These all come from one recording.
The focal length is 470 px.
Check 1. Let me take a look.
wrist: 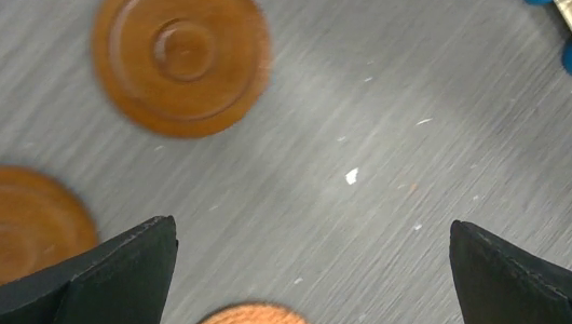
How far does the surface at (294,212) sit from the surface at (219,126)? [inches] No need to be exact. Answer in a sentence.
The surface at (294,212) lies at a distance from the surface at (219,126) of about 3 inches.
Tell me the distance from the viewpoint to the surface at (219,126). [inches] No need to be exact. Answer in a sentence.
The surface at (219,126) has a depth from the camera of 12 inches.
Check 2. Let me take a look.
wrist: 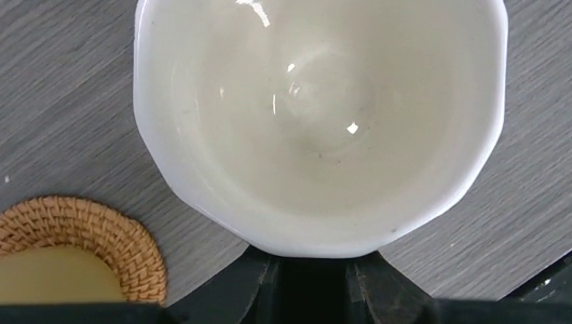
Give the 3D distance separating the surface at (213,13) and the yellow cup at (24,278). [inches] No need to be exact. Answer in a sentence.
The estimated distance from the yellow cup at (24,278) to the surface at (213,13) is 7 inches.
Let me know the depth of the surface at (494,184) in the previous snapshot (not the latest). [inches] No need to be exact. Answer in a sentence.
The surface at (494,184) in the previous snapshot (not the latest) sits 13 inches from the camera.
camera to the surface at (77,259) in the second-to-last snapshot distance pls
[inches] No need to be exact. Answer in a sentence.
The image puts the surface at (77,259) in the second-to-last snapshot at a depth of 4 inches.
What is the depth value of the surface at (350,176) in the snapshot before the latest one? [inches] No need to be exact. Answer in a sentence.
The image puts the surface at (350,176) in the snapshot before the latest one at a depth of 13 inches.
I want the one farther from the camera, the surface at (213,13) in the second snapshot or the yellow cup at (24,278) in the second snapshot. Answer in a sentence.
Of the surface at (213,13) in the second snapshot and the yellow cup at (24,278) in the second snapshot, the more distant from the viewpoint is the yellow cup at (24,278) in the second snapshot.
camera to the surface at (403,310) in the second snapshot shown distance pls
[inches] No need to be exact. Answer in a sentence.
From the look of it, the surface at (403,310) in the second snapshot shown is 3 inches from the camera.
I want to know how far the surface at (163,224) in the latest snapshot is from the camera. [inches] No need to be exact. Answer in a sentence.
Along the camera's viewing axis, the surface at (163,224) in the latest snapshot is 10 inches out.
